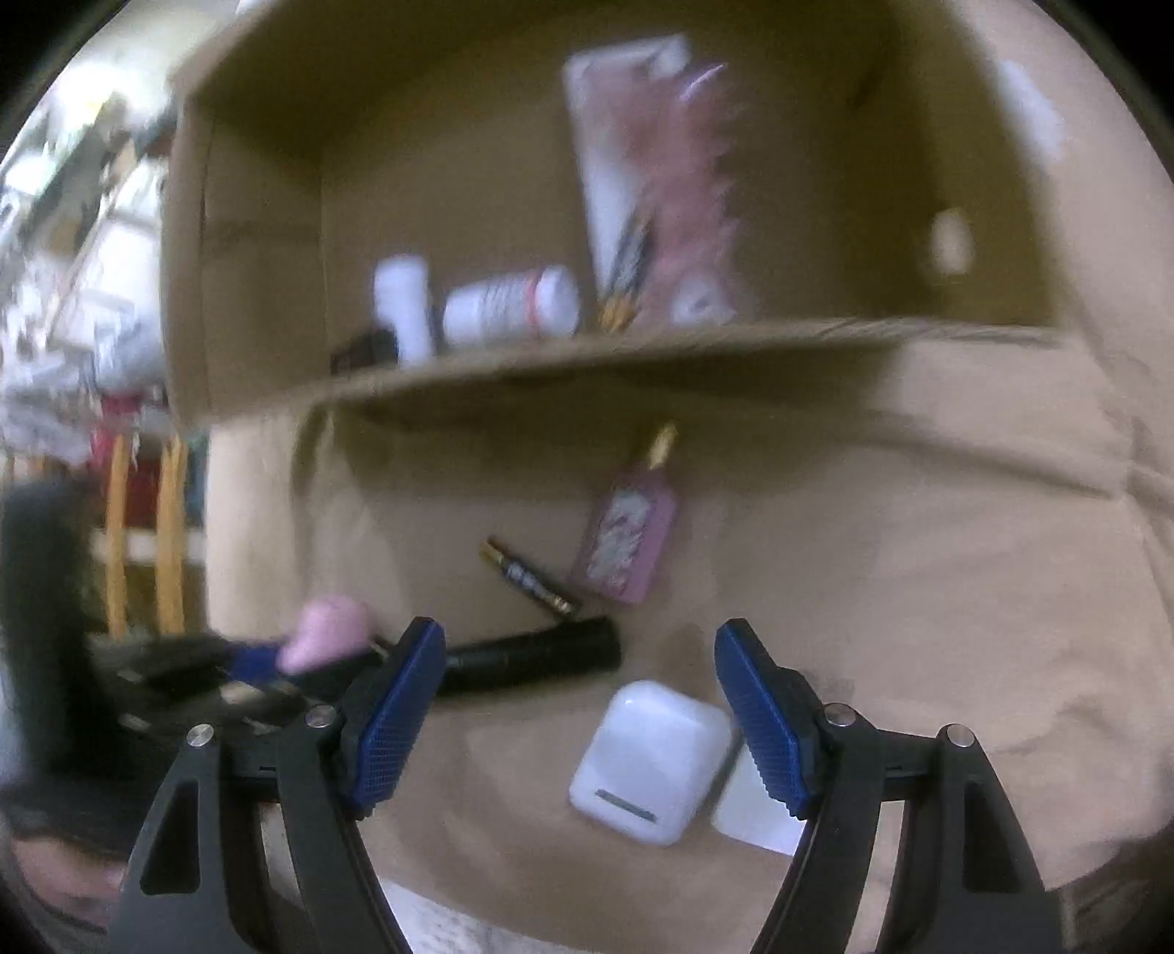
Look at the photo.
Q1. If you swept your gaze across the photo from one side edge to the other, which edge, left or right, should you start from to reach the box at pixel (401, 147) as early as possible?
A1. left

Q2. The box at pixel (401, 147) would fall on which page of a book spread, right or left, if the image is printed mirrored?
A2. right

